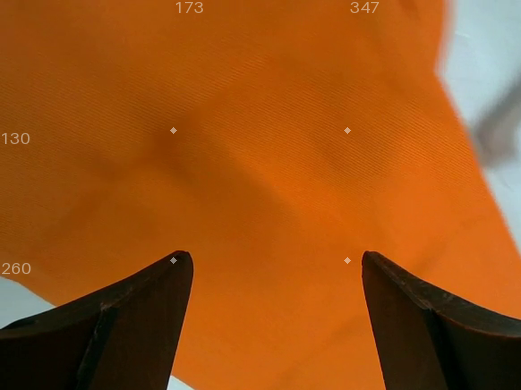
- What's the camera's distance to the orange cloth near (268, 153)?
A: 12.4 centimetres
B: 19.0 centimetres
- B: 19.0 centimetres
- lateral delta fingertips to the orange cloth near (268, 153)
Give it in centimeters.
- 0.5 centimetres to the left.
